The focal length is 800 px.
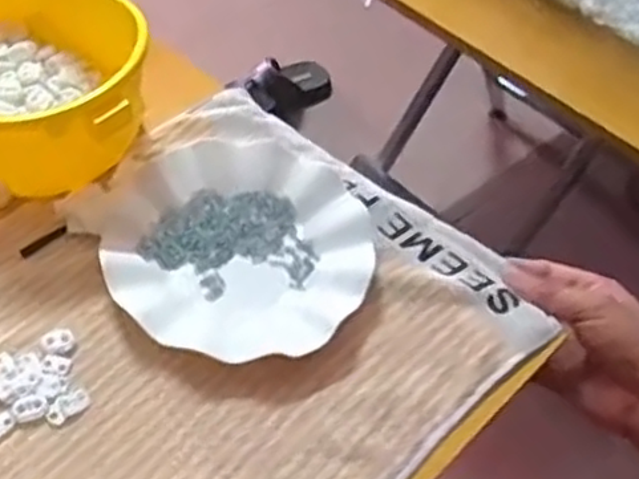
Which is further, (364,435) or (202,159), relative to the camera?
(202,159)

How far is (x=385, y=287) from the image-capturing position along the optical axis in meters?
0.567

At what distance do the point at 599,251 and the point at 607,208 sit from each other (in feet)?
0.319

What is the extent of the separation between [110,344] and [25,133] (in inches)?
6.02

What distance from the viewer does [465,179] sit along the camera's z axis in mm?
1627

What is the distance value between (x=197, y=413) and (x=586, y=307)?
0.865ft

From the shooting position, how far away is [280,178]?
0.599 metres

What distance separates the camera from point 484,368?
1.813 feet

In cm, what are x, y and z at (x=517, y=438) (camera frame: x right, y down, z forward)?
(23.1, 23.8, 105.0)

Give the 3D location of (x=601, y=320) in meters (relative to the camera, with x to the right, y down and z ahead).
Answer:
(0.177, 0.051, 0.564)

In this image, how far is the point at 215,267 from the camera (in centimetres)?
55.9

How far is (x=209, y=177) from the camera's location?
0.595 meters

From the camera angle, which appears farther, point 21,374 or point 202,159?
point 202,159

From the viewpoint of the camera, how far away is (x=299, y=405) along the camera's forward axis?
0.504 m

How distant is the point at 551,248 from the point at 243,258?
113.1cm

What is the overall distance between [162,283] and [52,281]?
0.260ft

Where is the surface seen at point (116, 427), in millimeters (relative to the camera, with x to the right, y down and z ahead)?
(-124, 115, 482)

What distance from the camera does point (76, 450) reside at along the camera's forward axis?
470mm

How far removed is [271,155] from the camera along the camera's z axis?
0.606 metres

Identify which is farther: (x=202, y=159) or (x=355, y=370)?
(x=202, y=159)

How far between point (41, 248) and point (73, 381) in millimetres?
113
